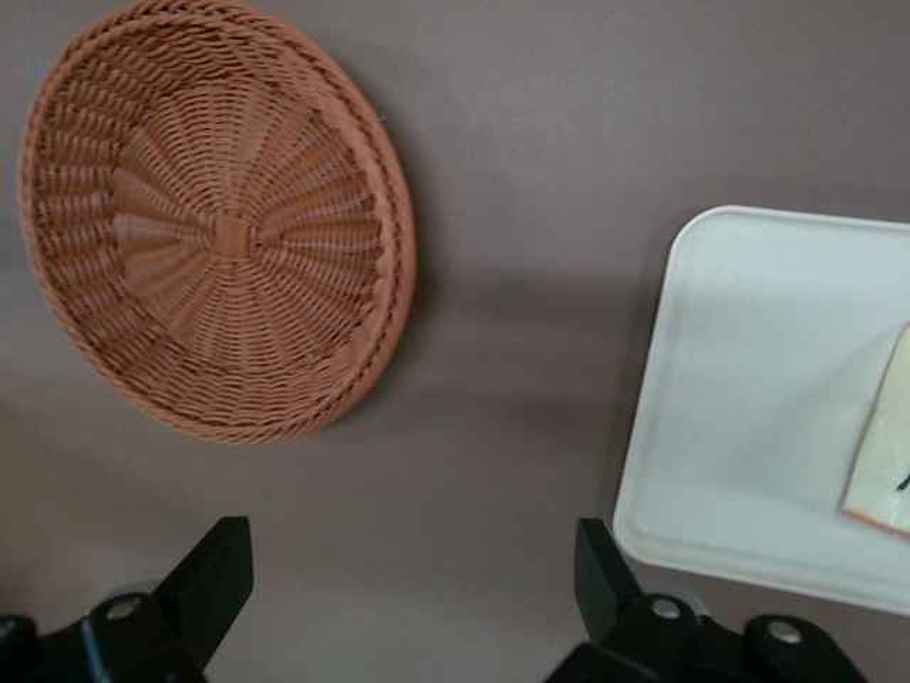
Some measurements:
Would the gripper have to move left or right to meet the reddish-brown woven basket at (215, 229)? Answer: left
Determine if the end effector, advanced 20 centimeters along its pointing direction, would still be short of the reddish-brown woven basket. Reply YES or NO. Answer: YES
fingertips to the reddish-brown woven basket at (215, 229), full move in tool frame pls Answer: left: 16.8 centimeters, then up: 9.8 centimeters, then forward: 26.6 centimeters
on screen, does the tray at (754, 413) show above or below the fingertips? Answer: above
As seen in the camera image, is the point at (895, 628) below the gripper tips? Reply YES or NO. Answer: YES
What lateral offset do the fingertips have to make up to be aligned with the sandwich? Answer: right: 29.6 centimeters
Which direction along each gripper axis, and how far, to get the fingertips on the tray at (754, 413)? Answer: right: 21.8 centimeters, then down: 2.8 centimeters, then forward: 21.3 centimeters
